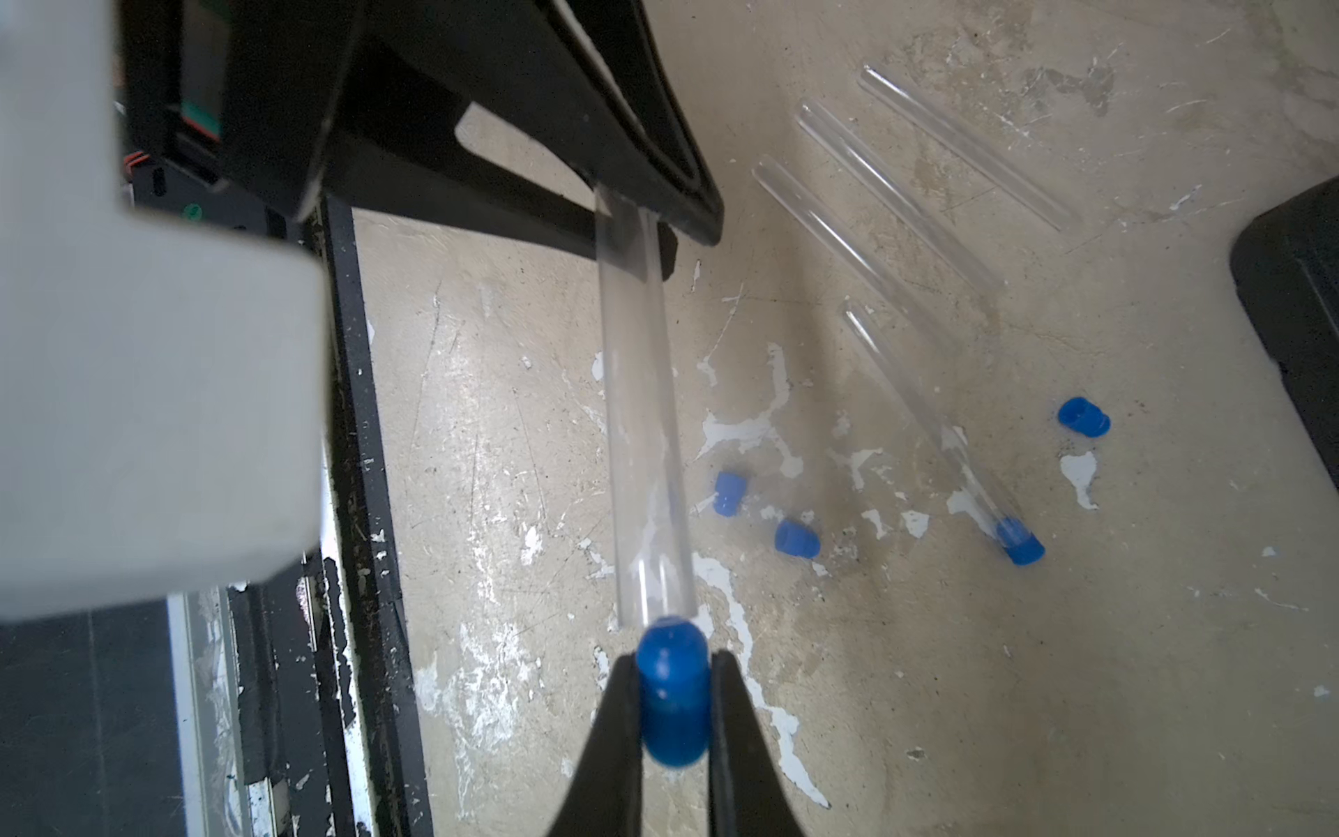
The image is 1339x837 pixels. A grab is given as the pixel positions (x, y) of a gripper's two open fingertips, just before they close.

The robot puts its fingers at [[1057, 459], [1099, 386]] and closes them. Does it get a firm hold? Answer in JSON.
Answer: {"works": true}

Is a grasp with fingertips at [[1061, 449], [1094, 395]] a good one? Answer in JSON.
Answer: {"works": true}

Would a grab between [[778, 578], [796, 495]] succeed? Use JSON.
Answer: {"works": true}

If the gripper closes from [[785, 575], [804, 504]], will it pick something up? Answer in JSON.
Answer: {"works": true}

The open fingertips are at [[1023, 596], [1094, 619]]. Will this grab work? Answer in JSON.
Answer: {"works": false, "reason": "misses"}

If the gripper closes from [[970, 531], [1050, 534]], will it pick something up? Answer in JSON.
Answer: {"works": true}

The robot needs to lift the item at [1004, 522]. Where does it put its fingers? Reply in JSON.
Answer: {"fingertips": [[975, 534], [1045, 531]]}

